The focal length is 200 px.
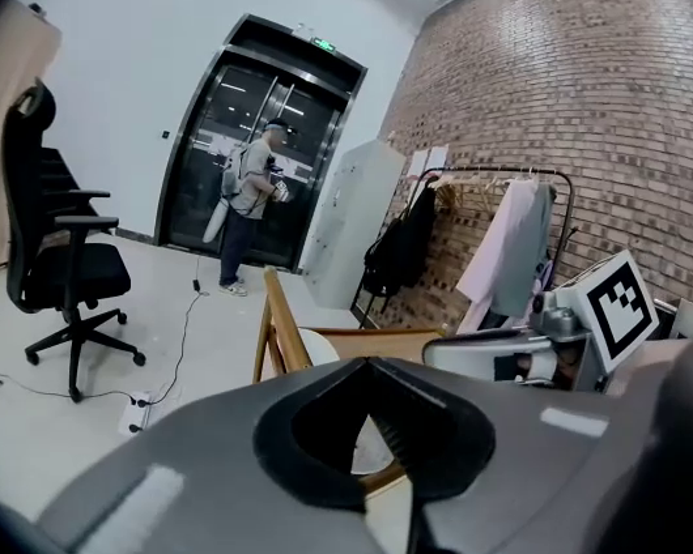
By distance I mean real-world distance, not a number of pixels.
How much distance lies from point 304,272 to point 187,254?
155.1cm

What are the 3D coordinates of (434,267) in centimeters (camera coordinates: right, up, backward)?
(65.2, 6.9, -137.4)

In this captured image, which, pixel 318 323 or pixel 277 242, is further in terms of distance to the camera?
pixel 277 242

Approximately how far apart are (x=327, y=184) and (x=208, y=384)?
8.219 feet

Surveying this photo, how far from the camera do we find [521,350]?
0.108 m

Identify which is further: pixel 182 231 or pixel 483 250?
pixel 182 231

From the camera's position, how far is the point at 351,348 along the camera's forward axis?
48.3 cm

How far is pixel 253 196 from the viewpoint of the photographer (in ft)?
4.920

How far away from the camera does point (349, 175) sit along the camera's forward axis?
1.977m

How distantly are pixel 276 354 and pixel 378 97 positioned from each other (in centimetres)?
342.5

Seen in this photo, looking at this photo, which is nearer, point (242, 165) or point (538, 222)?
point (538, 222)

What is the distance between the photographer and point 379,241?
142.5cm

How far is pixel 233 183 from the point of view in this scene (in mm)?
1415

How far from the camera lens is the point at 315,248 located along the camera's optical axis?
242.9 centimetres

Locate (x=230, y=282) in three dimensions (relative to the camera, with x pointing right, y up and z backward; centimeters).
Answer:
(-110.8, -6.6, -176.9)

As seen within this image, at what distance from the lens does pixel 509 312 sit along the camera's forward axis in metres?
0.525

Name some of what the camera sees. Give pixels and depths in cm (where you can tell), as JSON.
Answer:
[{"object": "person", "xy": [250, 204], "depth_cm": 152.0}, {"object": "clothes rack", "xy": [492, 214]}]

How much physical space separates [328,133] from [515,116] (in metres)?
2.314
